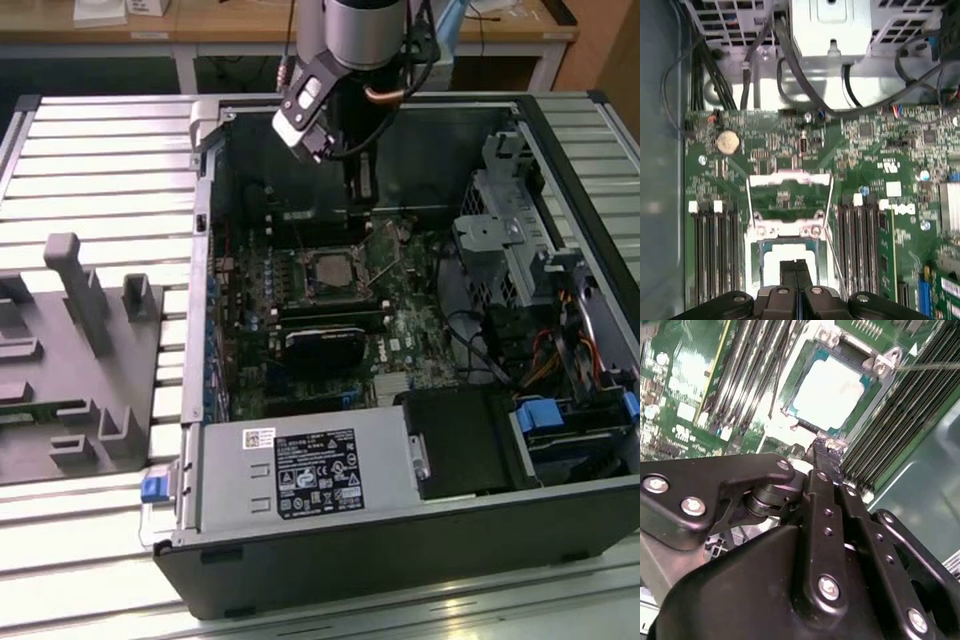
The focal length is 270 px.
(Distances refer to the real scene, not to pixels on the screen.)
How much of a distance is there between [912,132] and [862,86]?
0.062 meters

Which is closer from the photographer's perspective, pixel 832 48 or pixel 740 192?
pixel 832 48

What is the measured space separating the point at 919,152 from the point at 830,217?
9.9 centimetres

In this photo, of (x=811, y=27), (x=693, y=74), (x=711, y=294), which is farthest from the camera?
(x=693, y=74)

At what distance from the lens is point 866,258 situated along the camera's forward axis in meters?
0.229

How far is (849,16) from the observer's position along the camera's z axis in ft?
0.535

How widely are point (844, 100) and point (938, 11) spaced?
9.8 cm

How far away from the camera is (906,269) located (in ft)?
0.772

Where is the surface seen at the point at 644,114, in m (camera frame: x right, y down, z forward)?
(-0.102, -0.030, 0.166)

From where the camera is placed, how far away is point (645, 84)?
6.67 inches

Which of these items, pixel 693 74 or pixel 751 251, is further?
pixel 693 74

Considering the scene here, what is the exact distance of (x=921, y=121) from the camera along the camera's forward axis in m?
0.248

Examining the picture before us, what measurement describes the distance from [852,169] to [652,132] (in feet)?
0.537

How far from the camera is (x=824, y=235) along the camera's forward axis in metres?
0.229

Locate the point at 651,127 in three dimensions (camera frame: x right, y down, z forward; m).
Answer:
(-0.103, -0.022, 0.175)

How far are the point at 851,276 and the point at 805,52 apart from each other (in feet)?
0.599

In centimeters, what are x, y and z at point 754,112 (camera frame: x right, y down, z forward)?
(-4.1, -4.3, 23.7)

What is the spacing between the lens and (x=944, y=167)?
9.68 inches

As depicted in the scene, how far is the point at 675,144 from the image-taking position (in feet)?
0.710

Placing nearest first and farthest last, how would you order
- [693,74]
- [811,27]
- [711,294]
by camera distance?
1. [811,27]
2. [711,294]
3. [693,74]

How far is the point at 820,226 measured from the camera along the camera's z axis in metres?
0.229

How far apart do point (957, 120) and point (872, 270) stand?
15.5 cm

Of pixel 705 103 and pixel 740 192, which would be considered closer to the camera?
pixel 740 192
